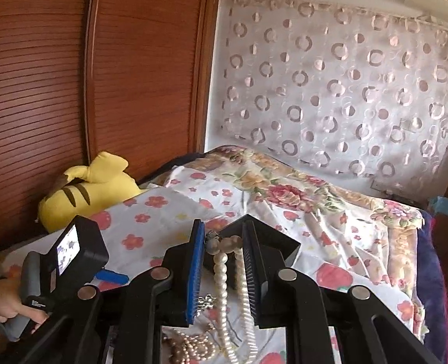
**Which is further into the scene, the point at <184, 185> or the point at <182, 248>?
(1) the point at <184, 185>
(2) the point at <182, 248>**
1

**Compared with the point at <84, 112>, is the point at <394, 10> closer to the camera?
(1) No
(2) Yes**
1

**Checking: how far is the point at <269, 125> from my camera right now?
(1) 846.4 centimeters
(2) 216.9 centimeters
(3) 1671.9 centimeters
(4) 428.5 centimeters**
2

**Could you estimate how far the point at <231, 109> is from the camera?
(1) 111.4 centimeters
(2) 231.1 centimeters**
2

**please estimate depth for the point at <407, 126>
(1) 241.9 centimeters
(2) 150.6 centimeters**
2

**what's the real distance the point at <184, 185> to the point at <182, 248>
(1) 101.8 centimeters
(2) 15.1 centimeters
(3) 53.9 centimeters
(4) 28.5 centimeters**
1

